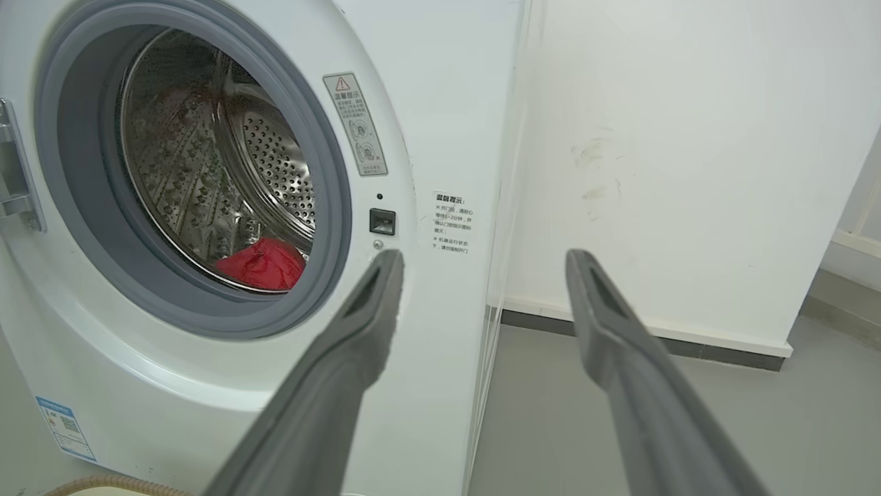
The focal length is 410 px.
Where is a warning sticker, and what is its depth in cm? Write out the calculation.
Pixel: (340, 82)
Edge pixels: (337, 74), (377, 175)
Span in pixels = sqrt((377 - 337)**2 + (175 - 74)**2) = 109 px
True span ~ 8.3 cm
Distance from the camera = focal length * true span / span in pixels = 410 * 8.3 / 109 = 31.2 cm
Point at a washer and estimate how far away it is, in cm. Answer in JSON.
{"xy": [221, 94], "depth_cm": 75.3}
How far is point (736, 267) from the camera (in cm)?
90.6
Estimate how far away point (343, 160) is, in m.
0.347
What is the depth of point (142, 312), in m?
0.457
